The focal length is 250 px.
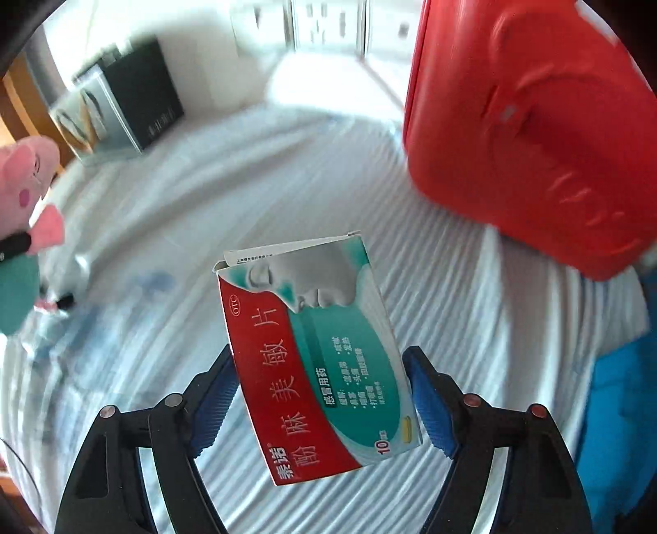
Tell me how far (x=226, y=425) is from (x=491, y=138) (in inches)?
13.44

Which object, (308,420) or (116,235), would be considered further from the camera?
(116,235)

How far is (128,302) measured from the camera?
24.1 cm

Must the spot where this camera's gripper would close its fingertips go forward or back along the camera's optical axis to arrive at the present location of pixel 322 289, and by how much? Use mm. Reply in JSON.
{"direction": "back", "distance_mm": 25}

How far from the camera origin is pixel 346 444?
80 millimetres

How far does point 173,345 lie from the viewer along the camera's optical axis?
0.220 metres

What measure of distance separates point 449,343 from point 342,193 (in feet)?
0.671

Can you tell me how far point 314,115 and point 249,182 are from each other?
16.8 cm

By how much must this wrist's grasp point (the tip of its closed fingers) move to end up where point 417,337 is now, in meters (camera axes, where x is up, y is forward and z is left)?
(-0.016, 0.086, -0.085)

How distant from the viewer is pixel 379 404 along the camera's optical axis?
88mm

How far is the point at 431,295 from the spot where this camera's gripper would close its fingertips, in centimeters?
14.8

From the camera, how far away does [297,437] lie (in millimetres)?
81

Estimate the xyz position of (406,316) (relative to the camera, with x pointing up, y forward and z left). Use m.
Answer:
(-0.034, 0.225, -0.077)

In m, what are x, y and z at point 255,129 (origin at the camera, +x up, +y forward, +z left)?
(0.253, 0.361, 0.114)

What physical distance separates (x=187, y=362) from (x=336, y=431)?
0.629 feet

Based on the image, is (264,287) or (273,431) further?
(264,287)

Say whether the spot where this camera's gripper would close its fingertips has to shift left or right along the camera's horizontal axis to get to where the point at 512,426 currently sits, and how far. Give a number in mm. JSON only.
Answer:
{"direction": "right", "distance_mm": 60}

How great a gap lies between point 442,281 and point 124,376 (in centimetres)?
36.3

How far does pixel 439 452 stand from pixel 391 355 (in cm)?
16.0

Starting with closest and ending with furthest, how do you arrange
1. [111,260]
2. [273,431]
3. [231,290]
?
[273,431]
[231,290]
[111,260]

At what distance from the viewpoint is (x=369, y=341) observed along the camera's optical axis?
0.322 ft

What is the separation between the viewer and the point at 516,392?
0.174 m

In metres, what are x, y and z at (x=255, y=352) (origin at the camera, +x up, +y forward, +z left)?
(-0.028, 0.094, 0.027)

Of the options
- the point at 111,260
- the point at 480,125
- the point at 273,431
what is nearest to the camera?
the point at 273,431

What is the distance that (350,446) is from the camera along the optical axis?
8.0cm

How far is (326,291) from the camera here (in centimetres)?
10.4

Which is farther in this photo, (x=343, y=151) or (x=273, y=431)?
(x=343, y=151)
